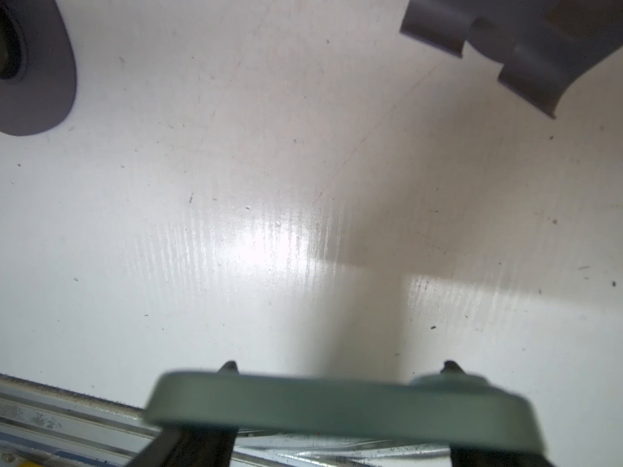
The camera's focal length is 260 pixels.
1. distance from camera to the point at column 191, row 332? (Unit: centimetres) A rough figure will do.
roughly 18 centimetres
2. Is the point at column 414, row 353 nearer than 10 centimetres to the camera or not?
no
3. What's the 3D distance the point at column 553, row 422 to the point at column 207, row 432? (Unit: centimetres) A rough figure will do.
roughly 18 centimetres
